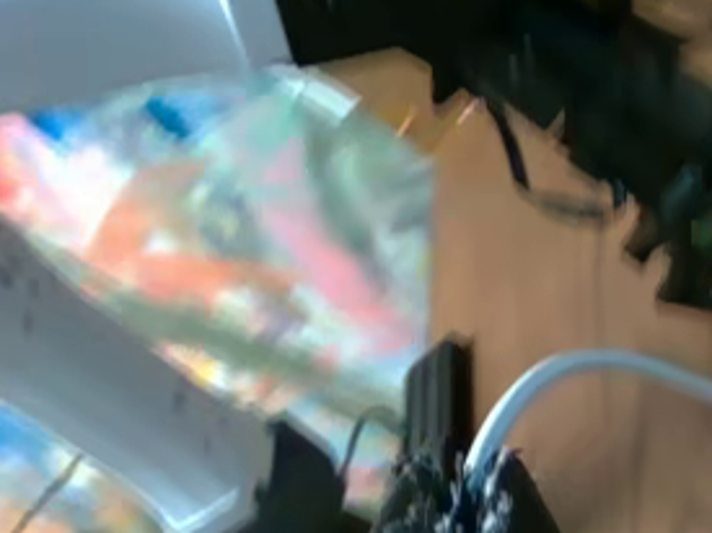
depth difference (the surface at x=622, y=234 farther than the surface at x=656, y=107) (centimetres):
27.0
depth difference (the surface at x=296, y=335 farther than the surface at x=133, y=156) (centimetres):
17.3
depth difference (the surface at x=306, y=257 farther than the surface at x=130, y=423) (centimetres):
71.0
camera depth of the surface at x=361, y=262 (centimetres):
113.6
point-to-point distance the surface at x=622, y=234–the surface at x=361, y=262 (centimetres):
59.8
3D dist the surface at x=130, y=423 to the surface at x=306, y=257 (centimetres):
71.7
estimated 3D distance, the surface at x=133, y=156 to the surface at x=296, y=335 (centimetres):
34.7
